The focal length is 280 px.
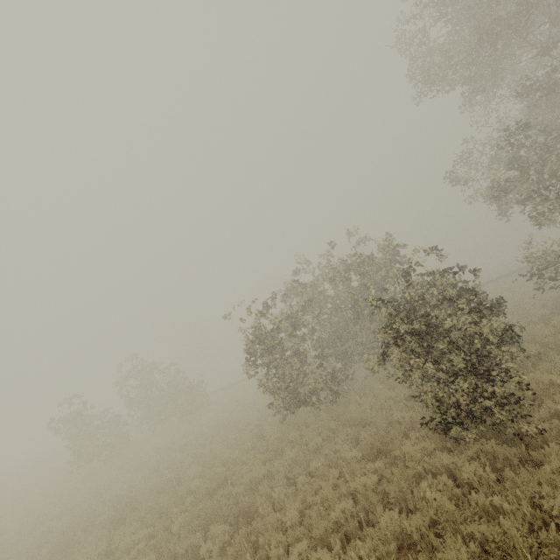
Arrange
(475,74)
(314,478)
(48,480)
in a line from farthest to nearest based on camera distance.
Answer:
(48,480)
(475,74)
(314,478)

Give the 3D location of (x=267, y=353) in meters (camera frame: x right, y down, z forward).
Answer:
(-0.45, 2.64, 10.00)

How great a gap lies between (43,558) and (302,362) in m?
10.9

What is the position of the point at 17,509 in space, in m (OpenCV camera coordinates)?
(-16.26, 14.20, 17.31)

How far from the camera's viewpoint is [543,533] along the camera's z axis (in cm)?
379

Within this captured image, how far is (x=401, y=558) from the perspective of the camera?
4844 millimetres

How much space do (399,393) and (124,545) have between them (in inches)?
406

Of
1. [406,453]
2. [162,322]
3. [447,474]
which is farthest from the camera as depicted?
[162,322]

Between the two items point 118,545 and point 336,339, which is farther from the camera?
point 336,339

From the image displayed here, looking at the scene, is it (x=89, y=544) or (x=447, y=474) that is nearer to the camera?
(x=447, y=474)

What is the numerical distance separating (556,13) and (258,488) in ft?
62.3

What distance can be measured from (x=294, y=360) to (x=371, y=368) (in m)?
4.82

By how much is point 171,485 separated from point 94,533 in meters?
2.69

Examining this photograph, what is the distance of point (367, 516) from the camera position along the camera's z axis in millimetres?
5984

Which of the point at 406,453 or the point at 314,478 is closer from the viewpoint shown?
the point at 406,453

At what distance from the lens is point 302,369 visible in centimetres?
1133

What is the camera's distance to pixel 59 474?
992 inches

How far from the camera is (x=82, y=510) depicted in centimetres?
1273

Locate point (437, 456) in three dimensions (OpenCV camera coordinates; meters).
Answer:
(3.71, 4.14, 6.57)

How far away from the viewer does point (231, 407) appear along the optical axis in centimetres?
2236

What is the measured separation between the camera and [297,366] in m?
10.6

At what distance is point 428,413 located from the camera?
28.4 feet
